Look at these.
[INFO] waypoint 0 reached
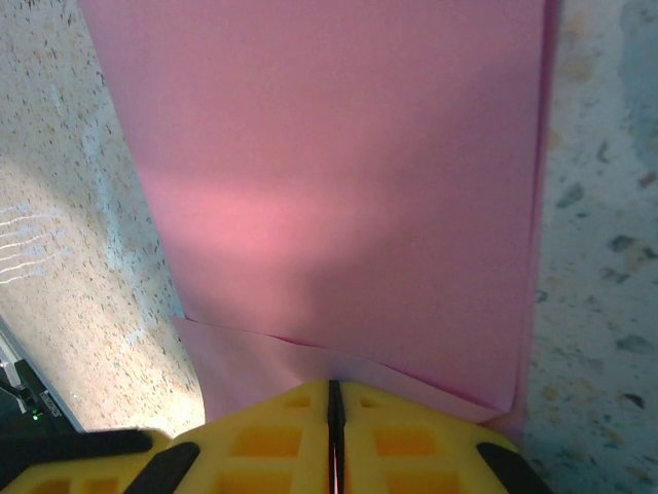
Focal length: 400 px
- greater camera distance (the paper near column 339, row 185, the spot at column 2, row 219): the spot at column 2, row 219
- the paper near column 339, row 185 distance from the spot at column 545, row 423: 5 cm
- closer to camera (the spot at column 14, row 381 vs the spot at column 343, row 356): the spot at column 343, row 356
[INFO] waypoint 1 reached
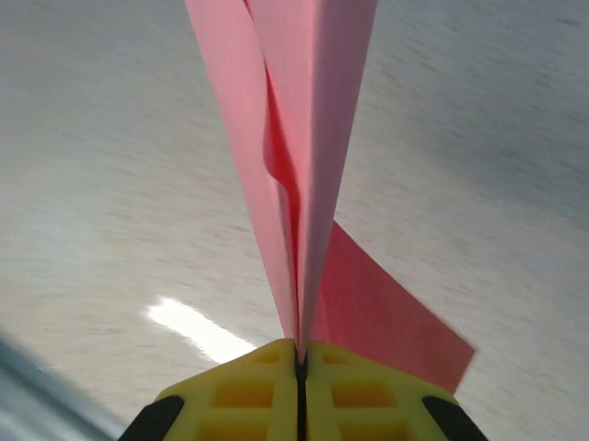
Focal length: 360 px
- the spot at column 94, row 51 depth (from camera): 32 cm
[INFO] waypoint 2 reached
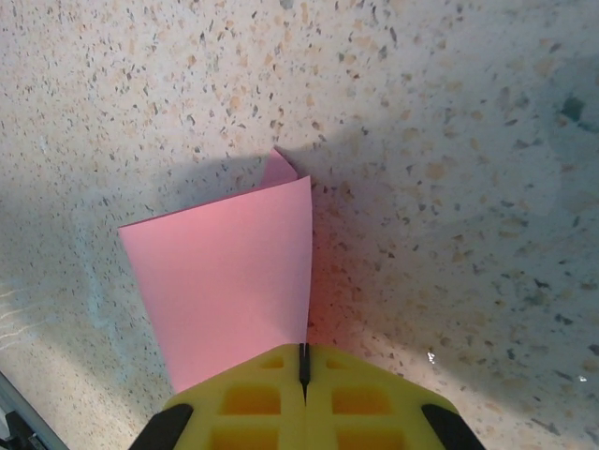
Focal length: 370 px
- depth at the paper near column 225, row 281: 13 cm
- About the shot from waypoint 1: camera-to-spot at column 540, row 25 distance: 25 cm
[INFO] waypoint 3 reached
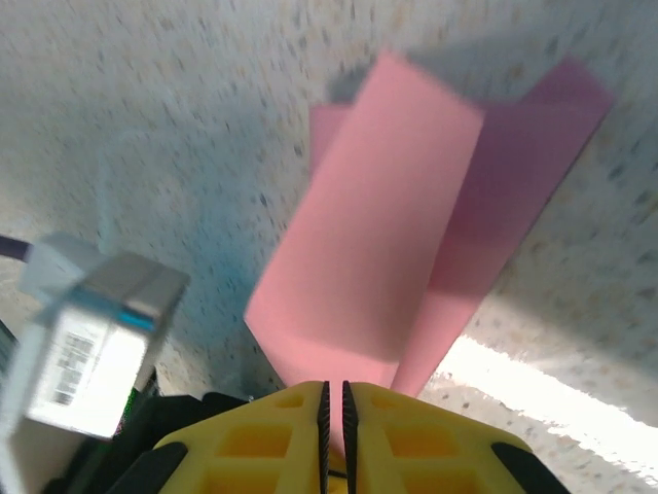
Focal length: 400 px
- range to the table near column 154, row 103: 19 cm
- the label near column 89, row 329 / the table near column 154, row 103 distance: 13 cm
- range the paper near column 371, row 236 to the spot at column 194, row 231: 10 cm
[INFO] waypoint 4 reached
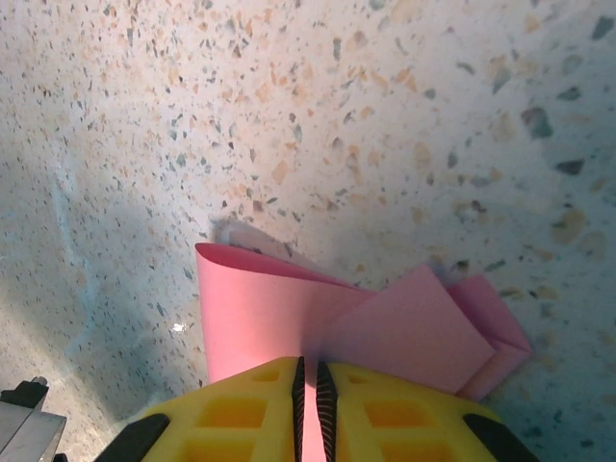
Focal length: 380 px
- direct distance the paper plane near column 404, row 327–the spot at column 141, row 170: 9 cm
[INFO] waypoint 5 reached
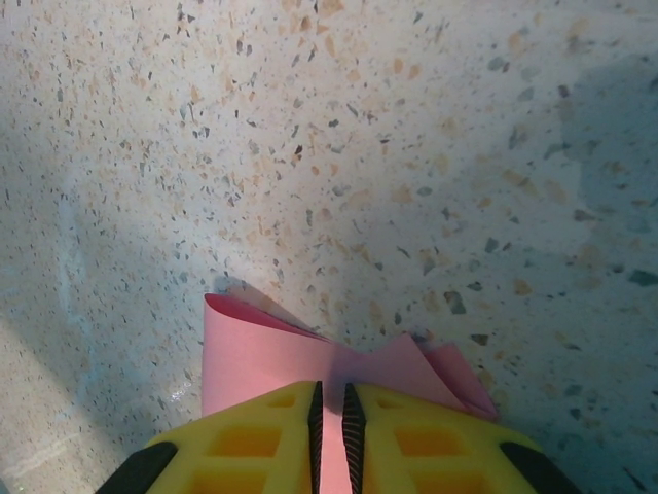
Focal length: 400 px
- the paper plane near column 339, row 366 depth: 9 cm
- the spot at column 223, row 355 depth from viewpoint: 11 cm
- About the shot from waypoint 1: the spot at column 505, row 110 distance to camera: 25 cm
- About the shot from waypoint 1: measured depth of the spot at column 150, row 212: 30 cm
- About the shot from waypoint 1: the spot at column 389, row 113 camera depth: 26 cm
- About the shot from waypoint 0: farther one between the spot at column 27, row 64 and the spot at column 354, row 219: the spot at column 27, row 64
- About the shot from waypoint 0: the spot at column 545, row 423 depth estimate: 6 cm
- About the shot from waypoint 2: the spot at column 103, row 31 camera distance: 15 cm
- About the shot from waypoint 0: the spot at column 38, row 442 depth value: 9 cm
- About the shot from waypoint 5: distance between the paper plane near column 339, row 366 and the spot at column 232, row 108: 7 cm
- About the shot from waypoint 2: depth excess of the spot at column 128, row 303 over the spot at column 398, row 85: 11 cm
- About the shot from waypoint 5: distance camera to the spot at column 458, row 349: 8 cm
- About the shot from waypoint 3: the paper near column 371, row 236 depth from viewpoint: 12 cm
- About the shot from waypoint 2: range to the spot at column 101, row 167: 18 cm
